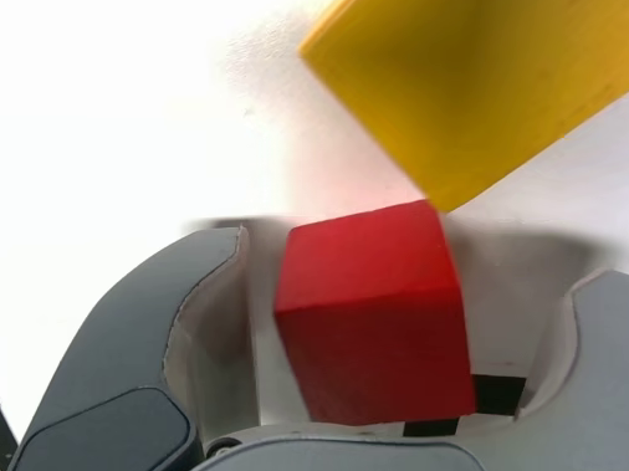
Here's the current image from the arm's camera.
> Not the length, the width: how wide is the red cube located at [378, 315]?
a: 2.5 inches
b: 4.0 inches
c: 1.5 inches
c
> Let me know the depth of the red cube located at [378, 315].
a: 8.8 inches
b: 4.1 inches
b
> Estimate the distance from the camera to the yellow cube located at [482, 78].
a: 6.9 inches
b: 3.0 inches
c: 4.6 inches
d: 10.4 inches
b
